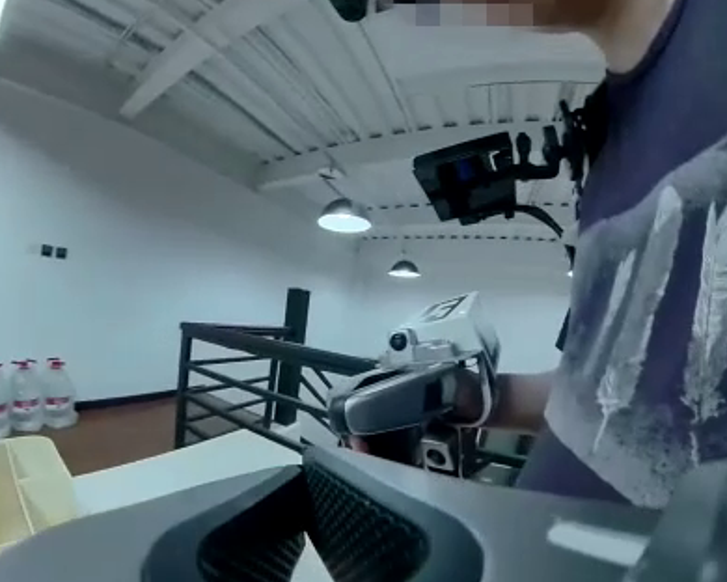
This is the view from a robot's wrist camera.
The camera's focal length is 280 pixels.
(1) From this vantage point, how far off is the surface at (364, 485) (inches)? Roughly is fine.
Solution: 3 in.
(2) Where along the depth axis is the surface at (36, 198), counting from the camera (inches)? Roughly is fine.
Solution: 43 in.
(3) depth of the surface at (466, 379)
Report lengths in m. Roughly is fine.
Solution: 0.24 m.
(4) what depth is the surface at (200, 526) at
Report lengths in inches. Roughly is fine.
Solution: 2 in.
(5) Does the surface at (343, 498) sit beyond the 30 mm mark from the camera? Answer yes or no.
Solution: Yes.
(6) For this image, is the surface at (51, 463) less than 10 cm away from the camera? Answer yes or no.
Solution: No.
